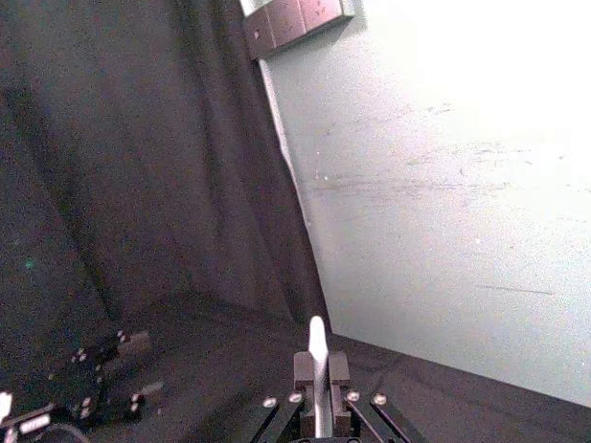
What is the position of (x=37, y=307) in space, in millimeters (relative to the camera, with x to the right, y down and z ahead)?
(-496, 166, 718)

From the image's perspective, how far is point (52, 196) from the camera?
713 mm

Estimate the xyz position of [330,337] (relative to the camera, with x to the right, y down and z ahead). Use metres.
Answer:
(0.051, 0.167, 0.541)

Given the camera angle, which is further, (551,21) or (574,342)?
(574,342)

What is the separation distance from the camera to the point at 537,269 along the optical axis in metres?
0.619

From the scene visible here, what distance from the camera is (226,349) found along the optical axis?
590 millimetres

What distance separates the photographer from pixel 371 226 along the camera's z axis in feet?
2.688

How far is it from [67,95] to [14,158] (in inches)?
5.91

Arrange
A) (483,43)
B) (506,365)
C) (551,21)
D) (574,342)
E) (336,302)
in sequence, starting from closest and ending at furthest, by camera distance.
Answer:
(551,21) → (483,43) → (574,342) → (506,365) → (336,302)

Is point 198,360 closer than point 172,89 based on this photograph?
Yes

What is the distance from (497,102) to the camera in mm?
576

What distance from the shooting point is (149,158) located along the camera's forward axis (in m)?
0.808

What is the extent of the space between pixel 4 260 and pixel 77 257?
4.62 inches

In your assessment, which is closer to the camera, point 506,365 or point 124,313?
point 506,365

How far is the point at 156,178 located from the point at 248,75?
0.308 metres

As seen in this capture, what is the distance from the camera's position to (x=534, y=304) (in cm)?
64.3

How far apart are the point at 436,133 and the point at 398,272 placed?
1.005 feet

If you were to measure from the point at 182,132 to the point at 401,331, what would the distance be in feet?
2.186

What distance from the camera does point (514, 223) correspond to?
2.030 ft

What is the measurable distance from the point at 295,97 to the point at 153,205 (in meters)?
0.395

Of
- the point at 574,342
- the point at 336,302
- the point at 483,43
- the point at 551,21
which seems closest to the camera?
the point at 551,21

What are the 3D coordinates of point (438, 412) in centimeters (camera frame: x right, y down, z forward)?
(14.5, 19.4, 37.9)

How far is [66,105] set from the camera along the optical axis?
708 mm
